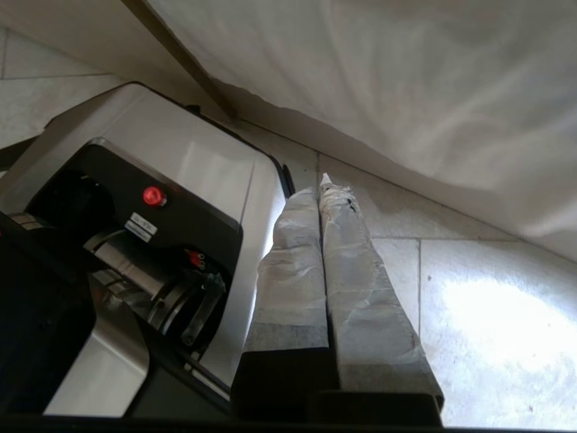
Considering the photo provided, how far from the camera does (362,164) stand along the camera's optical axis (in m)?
0.650

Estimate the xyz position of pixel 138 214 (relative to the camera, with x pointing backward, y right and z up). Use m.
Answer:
(-0.517, -0.200, 0.002)

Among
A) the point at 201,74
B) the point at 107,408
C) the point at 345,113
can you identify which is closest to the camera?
the point at 107,408

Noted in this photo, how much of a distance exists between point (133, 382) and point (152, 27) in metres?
0.336

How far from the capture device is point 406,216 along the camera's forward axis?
2.230 ft

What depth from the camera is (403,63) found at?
0.274 m

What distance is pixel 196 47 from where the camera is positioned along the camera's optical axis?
40.8 centimetres

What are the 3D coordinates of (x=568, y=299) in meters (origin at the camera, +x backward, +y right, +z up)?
(-0.620, 0.451, -0.133)

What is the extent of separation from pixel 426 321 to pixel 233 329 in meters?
0.358

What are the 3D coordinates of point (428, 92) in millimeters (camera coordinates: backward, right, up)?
(-282, 102, 90)

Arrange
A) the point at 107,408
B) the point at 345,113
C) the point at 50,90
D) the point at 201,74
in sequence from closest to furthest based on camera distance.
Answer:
the point at 107,408 → the point at 345,113 → the point at 201,74 → the point at 50,90

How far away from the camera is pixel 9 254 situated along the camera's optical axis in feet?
1.011

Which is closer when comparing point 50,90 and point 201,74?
point 201,74

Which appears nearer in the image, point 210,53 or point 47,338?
point 47,338

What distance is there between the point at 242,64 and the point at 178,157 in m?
0.171

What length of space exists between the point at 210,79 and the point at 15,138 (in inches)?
23.80

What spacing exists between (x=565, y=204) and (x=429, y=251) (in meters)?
0.356

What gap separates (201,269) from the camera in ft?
1.958

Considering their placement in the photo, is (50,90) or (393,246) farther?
(50,90)

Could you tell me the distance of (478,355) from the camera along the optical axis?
63.6cm

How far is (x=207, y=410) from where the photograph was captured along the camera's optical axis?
0.257 meters

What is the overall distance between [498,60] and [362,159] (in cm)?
36.8

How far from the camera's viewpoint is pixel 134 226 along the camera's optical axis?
0.518 meters
